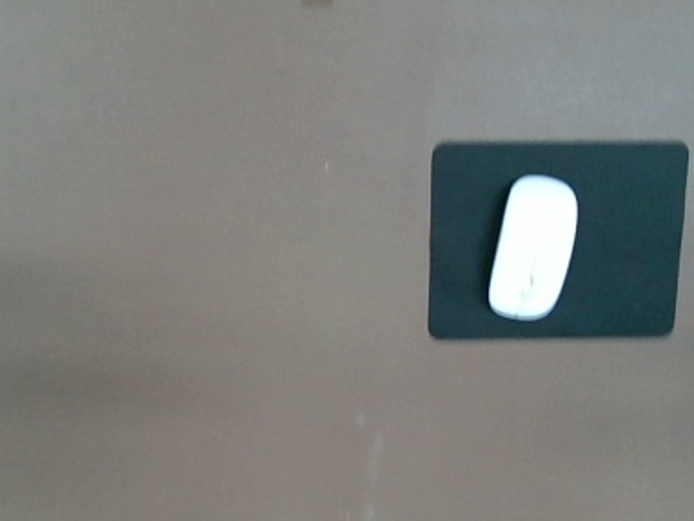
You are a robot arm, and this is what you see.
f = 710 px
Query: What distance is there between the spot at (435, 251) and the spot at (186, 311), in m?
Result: About 0.210 m apart.
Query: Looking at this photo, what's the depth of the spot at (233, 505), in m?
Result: Close to 0.603 m.
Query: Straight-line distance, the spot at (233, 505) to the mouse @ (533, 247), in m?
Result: Close to 0.335 m.
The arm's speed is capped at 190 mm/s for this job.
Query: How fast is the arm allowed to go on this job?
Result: The arm can go up to 190 mm/s.
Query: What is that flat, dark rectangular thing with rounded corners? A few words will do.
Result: a mouse pad
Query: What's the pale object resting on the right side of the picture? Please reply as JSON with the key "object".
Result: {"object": "computer mouse"}
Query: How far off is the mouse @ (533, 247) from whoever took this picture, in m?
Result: Roughly 0.568 m from the viewpoint.
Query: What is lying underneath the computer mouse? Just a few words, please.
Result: a dark mouse pad
